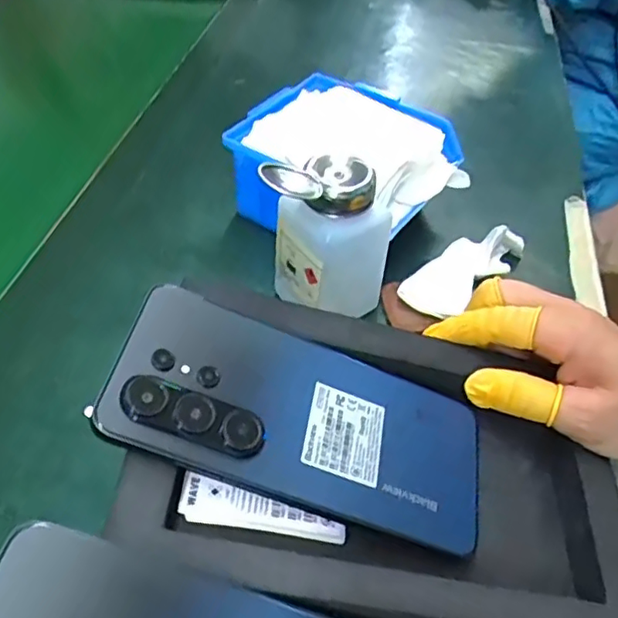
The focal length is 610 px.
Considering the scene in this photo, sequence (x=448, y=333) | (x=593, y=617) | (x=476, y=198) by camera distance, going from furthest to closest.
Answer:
(x=476, y=198) → (x=448, y=333) → (x=593, y=617)

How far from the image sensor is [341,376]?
28.5 centimetres

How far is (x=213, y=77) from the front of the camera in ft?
2.11

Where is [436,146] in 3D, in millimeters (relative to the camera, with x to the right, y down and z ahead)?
(96, -123, 459)

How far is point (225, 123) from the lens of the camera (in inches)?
24.65

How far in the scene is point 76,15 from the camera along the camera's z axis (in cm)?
100.5

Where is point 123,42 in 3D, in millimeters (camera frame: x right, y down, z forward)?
(-307, -442, 1007)

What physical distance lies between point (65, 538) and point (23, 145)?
1.14 m

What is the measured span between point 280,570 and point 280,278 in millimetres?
193

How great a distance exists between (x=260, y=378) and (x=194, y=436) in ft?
0.14

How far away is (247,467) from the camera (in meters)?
0.24

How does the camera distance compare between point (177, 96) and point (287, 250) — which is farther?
point (177, 96)

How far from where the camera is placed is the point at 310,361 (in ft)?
0.93

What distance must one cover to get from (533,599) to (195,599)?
13.3 centimetres

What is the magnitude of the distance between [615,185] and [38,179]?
1.07 meters

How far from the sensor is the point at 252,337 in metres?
0.28

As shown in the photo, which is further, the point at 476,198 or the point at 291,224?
the point at 476,198

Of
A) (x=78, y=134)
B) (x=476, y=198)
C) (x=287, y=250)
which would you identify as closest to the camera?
(x=287, y=250)

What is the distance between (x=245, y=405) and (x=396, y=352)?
0.09m

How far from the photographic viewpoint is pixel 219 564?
218 millimetres

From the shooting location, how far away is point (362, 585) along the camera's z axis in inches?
8.91

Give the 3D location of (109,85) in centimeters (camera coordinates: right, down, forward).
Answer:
(-35.0, -39.3, 106.7)

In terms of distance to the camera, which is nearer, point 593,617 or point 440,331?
point 593,617
